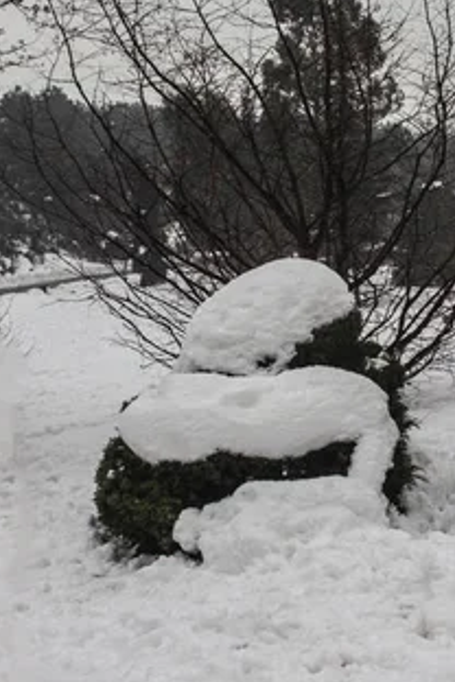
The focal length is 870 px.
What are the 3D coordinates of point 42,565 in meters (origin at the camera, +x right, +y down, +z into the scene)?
(-1.06, 1.29, 5.16)

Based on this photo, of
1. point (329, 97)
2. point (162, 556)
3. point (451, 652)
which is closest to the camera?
point (451, 652)

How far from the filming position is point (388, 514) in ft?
15.7

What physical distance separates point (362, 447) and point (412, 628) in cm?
151

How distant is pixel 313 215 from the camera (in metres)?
6.93

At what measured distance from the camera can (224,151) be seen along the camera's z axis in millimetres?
6150

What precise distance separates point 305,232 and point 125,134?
163cm

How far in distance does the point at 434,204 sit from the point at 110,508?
216 inches

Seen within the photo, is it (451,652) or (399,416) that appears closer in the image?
(451,652)

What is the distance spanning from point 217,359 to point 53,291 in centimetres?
2383

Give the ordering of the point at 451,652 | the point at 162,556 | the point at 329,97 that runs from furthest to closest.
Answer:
the point at 329,97 → the point at 162,556 → the point at 451,652

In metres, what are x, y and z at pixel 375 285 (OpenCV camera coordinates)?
(1.23, -0.47, 7.17)

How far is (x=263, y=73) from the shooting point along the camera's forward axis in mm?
6697

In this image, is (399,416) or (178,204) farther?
(178,204)

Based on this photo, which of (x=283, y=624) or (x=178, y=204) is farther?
(x=178, y=204)

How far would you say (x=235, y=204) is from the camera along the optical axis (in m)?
7.59

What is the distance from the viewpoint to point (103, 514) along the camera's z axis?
16.4 feet

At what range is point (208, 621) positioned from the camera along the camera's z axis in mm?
3744

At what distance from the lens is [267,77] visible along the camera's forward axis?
667cm

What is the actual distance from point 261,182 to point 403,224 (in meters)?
1.23

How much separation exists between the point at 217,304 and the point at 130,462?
1184 millimetres

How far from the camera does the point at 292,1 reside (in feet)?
20.7

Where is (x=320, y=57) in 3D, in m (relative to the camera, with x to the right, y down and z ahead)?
(0.71, -2.18, 6.57)
